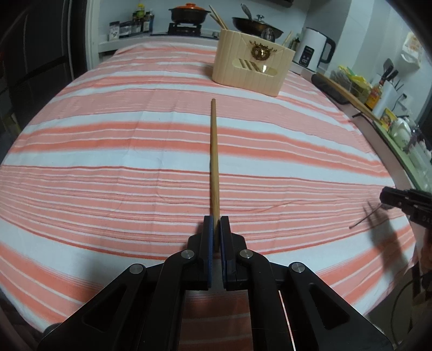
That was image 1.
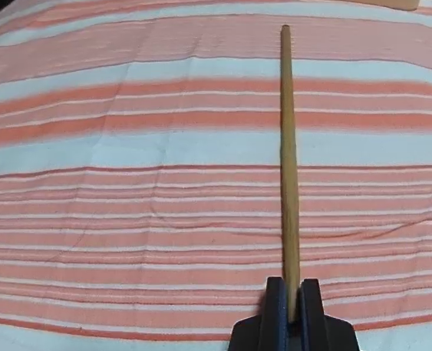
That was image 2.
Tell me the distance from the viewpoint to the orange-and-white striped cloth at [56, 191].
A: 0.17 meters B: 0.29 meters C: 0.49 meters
A

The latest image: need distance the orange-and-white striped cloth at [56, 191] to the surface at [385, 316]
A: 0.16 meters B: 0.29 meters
A

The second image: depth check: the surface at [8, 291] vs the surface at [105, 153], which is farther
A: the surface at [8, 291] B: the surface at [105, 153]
B

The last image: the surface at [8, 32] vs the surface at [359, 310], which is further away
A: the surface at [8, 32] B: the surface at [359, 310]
A

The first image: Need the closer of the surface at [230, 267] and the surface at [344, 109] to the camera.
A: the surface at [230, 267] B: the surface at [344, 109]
A

